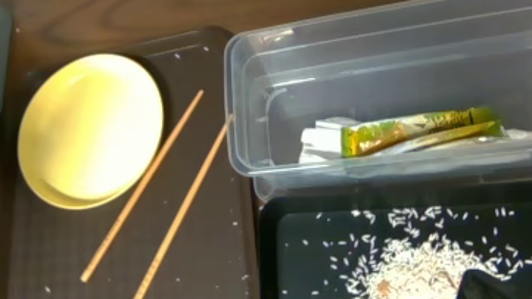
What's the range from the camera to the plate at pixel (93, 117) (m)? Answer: 0.568 metres, roughly.
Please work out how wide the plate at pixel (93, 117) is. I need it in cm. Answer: It's about 18.7 centimetres across.
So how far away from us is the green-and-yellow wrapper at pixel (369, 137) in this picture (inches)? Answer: Roughly 16.8 inches.
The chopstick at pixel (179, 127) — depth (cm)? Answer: The depth is 52.8 centimetres.
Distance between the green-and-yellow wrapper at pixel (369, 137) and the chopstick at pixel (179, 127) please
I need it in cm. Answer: Best guess: 20.4 centimetres.
